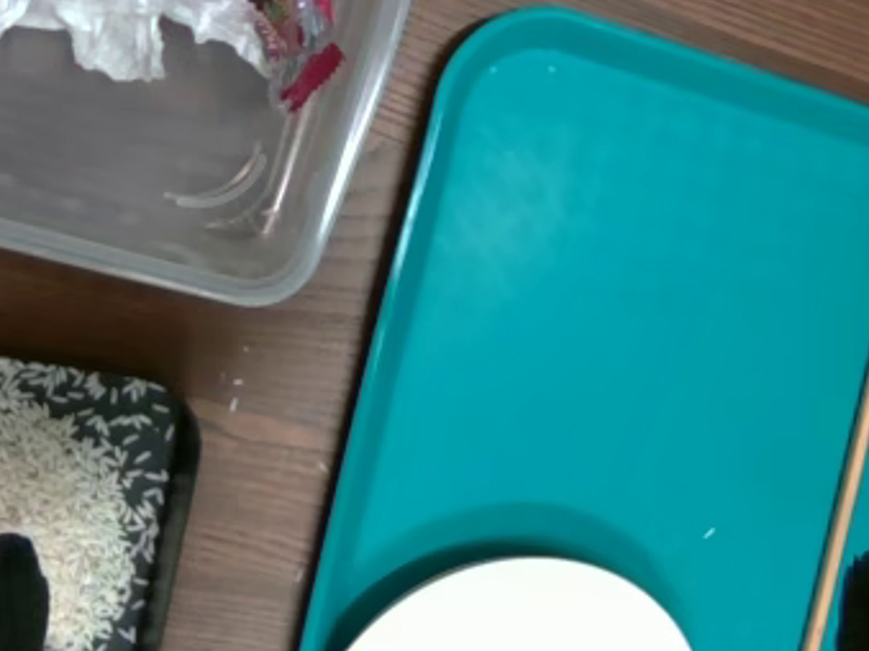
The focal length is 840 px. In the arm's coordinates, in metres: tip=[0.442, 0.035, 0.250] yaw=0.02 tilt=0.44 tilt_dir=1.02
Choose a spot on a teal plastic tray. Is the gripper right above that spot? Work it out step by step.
Teal plastic tray: at (667, 224)
Spot straight below the gripper: (291, 312)
Offset right in the picture ~ 0.167 m
Offset up in the picture ~ 0.038 m
Picture right, in the arm's axes = (cos(yaw), sin(yaw)) = (cos(0.02), sin(0.02)) = (1.000, 0.020)
Picture up, in the arm's axes = (-sin(yaw), cos(yaw)) = (-0.020, 1.000)
Move = offset right * picture right + offset up * picture up = 0.167 * (1.000, 0.020) + 0.038 * (-0.020, 1.000) = (0.166, 0.041) m
New position = tip + move = (0.442, 0.035) + (0.166, 0.041) = (0.608, 0.076) m
Length of the move = sqrt(0.166**2 + 0.041**2) = 0.171 m
Lined up (within 0.02 m)? 0.171 >= 0.02, so no
